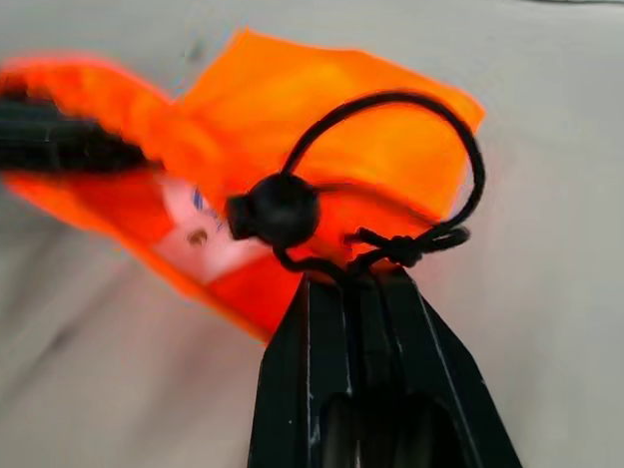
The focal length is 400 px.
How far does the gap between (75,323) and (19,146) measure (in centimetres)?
7.1

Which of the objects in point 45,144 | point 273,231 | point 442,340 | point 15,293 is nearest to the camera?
point 442,340

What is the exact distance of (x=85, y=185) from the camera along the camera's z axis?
136mm

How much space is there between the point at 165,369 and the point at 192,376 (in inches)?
0.44

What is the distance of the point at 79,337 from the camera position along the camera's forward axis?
0.15 meters

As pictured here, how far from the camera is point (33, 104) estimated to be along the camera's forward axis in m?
0.14

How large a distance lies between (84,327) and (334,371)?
0.436ft

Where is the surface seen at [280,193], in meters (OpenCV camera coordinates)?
(-0.007, -0.009, 0.089)

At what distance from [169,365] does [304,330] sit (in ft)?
0.32

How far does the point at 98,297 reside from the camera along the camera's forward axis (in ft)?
0.53

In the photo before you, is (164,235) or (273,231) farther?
(164,235)

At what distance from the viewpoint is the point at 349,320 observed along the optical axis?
0.07 meters

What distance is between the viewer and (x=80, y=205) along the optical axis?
5.32 inches

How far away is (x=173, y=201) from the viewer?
143 millimetres

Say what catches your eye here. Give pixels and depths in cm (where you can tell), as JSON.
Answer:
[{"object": "white tube", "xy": [208, 238], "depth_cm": 14.1}, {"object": "thin black cord", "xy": [404, 97]}]

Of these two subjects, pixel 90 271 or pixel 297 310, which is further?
pixel 90 271

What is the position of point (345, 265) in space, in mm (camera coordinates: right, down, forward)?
(7, 7, 86)

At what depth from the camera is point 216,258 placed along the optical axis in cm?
14.0
